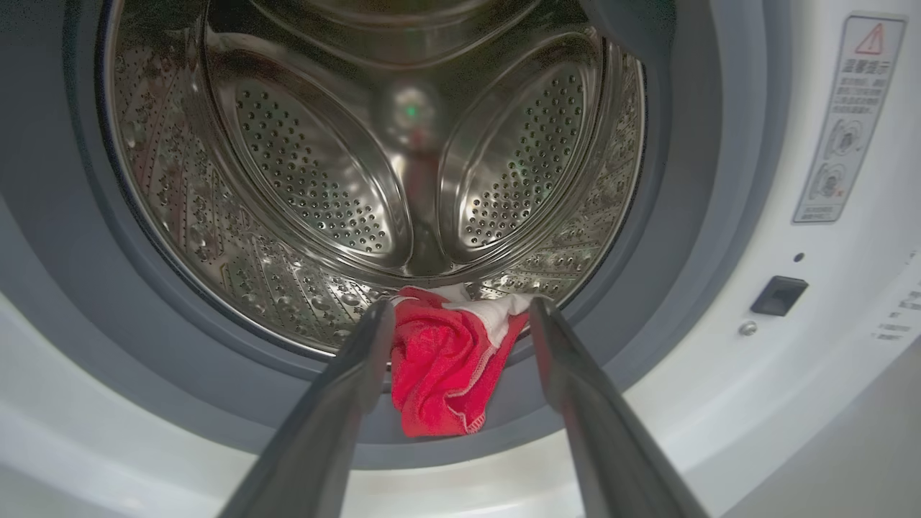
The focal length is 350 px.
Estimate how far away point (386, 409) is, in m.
0.220
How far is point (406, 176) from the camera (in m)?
0.478
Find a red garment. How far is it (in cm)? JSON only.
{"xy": [439, 375], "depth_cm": 21.0}
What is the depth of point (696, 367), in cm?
18.4
